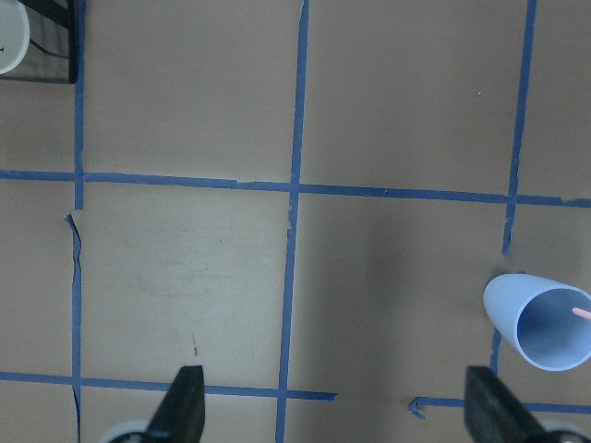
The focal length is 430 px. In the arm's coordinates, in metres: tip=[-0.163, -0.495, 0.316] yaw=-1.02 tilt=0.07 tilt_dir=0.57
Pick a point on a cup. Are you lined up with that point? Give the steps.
Cup: pixel (563, 337)
Spot straight below the gripper: (312, 261)
Offset right in the picture ≈ 0.244 m
Offset up in the picture ≈ -0.073 m
Picture right, in the arm's axes = (cos(yaw), sin(yaw)) = (cos(-1.02), sin(-1.02)) = (0.523, -0.852)
Picture up, in the arm's axes = (-sin(yaw), cos(yaw)) = (0.852, 0.523)
Move = offset right × picture right + offset up × picture up = 0.244 × (0.523, -0.852) + (-0.073) × (0.852, 0.523) = (0.065, -0.246) m
New position = tip + move = (-0.163, -0.495) + (0.065, -0.246) = (-0.098, -0.741) m
Distance to move = √(0.065² + (-0.246)²) = 0.254 m
Lined up (within 0.02 m)? 0.254 ≥ 0.02, so no
